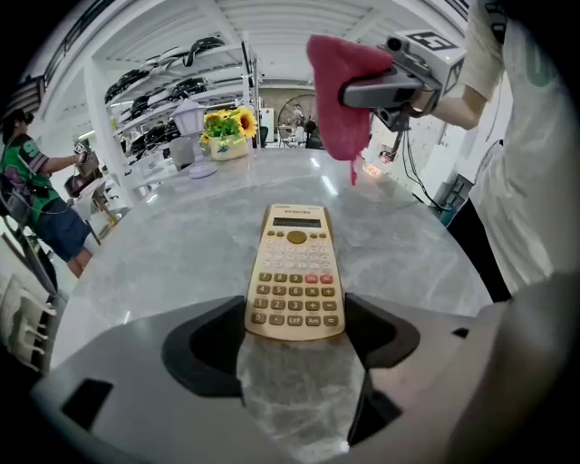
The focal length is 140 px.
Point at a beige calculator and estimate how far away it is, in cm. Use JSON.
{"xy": [294, 294], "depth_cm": 9.8}
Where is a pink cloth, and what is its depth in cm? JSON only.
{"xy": [345, 130], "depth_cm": 14.1}
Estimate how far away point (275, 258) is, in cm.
12.1
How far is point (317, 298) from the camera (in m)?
0.097
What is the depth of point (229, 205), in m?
0.211
